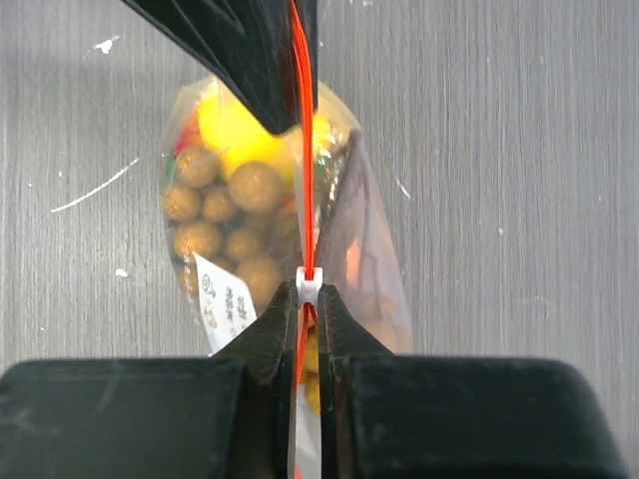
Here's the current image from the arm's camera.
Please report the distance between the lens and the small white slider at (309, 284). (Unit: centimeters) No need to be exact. around 14 cm
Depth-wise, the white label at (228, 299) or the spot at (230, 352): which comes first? the spot at (230, 352)
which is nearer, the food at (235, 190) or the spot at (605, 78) the food at (235, 190)
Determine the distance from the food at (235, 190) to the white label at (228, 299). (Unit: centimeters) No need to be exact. around 6 cm
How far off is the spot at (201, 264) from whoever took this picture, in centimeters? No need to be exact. around 21 cm
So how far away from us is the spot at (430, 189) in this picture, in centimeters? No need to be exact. around 40 cm
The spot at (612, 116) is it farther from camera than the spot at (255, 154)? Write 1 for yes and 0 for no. 1
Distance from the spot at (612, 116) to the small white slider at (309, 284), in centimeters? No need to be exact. around 51 cm
